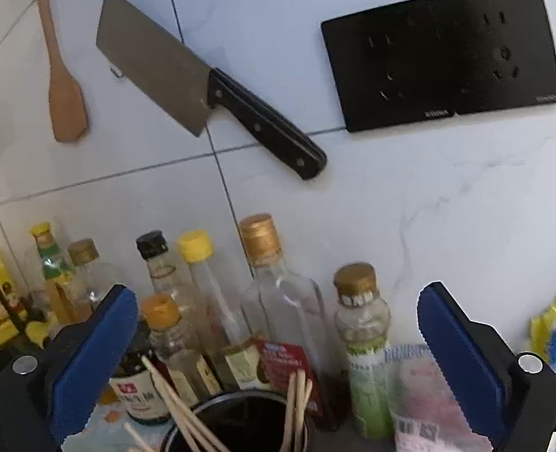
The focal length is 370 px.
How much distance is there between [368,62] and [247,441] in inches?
12.11

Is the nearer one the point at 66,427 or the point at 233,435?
the point at 66,427

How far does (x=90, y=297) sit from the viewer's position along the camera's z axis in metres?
0.376

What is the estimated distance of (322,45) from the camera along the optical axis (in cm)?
25.9

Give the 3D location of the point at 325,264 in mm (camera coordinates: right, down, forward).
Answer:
(45, 37, 346)

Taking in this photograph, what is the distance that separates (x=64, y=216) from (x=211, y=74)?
0.416 m

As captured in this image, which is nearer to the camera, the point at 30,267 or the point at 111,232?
the point at 111,232

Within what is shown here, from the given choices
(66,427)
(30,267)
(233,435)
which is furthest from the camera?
(30,267)

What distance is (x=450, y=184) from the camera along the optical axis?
26.3 centimetres

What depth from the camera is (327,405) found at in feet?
1.162

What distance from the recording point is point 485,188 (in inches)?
9.87

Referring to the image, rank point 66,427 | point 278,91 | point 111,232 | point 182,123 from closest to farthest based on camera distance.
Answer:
point 66,427
point 278,91
point 182,123
point 111,232

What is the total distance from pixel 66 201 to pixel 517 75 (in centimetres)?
60.7

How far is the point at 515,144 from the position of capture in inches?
8.88

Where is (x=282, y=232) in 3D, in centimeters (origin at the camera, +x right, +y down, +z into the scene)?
(0.5, 0.6, 35.2)

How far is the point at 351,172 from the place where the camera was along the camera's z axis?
0.971 feet

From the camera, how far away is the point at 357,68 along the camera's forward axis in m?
0.249

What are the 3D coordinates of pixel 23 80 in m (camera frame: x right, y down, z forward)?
(-0.426, -0.229, 0.466)

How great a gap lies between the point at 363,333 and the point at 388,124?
17.0cm

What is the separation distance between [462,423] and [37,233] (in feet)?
2.069

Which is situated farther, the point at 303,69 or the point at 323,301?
the point at 323,301

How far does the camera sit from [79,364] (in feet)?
0.245

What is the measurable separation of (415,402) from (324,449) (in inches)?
5.52
